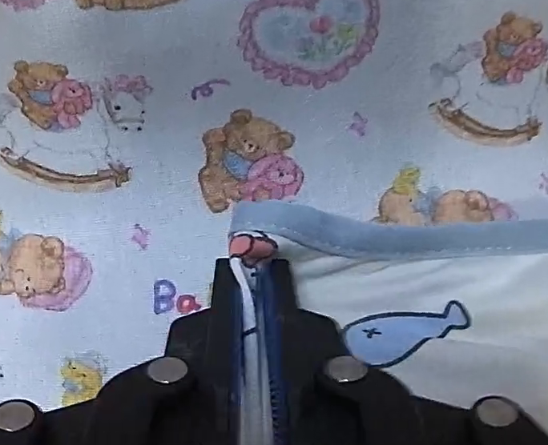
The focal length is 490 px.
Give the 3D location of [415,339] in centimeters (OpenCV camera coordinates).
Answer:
(3.7, 3.1, 12.2)

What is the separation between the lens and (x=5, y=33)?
0.099 meters

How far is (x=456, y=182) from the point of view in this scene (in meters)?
0.146

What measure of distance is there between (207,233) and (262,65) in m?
0.051

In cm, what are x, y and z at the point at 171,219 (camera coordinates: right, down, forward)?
(-3.0, -0.1, 14.3)

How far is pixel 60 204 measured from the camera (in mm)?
141

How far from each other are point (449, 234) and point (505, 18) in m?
0.061

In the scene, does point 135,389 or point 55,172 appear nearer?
point 135,389

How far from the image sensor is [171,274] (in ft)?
0.454

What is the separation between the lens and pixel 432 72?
0.127 m

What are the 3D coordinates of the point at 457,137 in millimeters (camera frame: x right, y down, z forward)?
(57, -25, 143)

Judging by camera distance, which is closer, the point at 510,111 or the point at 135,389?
the point at 135,389

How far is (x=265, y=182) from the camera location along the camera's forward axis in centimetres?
14.3

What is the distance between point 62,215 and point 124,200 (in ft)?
0.068

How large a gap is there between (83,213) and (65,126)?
0.028 m

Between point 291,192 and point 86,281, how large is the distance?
66 millimetres

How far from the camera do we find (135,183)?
0.141 m

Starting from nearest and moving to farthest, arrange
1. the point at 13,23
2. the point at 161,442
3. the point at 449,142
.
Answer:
the point at 161,442 < the point at 13,23 < the point at 449,142

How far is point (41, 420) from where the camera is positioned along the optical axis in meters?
0.071

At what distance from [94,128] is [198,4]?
0.156 ft

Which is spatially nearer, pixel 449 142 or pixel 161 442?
pixel 161 442

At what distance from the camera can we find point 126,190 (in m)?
0.142

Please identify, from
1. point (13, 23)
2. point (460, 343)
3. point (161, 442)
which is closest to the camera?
point (161, 442)
